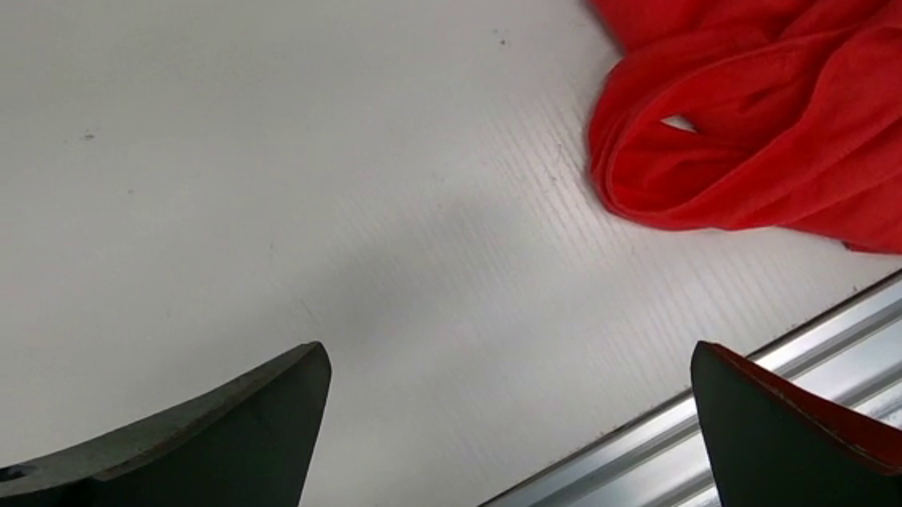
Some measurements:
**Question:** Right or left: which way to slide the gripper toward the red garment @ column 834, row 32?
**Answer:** right

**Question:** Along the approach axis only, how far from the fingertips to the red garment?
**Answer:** 17.4 centimetres from the fingertips.

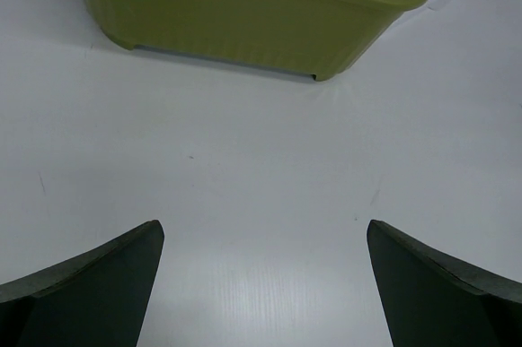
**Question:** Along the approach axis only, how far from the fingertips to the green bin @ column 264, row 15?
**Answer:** 27.4 centimetres from the fingertips.

